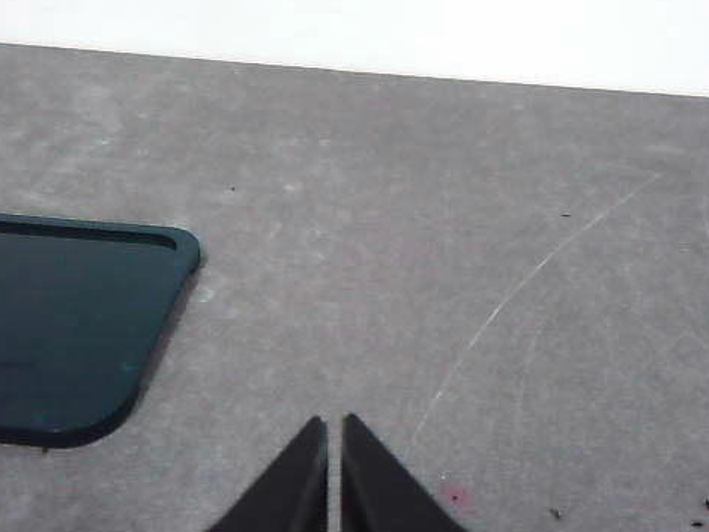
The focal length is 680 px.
### Looking at this photo, what's the depth of the point at <664, 160>, in cm? Round it. Use a full sentence.
The point at <664, 160> appears at a camera distance of 56 cm.

### Next, the distance between the point at <107, 50> and the point at <36, 508>. [cm] Round it. Use a full sentence.
Between the point at <107, 50> and the point at <36, 508>, the distance is 57 cm.

### Compute the depth of the point at <36, 508> in camera coordinates. [cm] Round it. Use a full sentence.
The camera depth at the point at <36, 508> is 24 cm.

### How much extra distance from the camera does the point at <107, 50> have compared with the point at <415, 451>, in cm? Round it. Use a full sentence.
The additional distance from the camera to the point at <107, 50>, beyond the point at <415, 451>, is 42 cm.

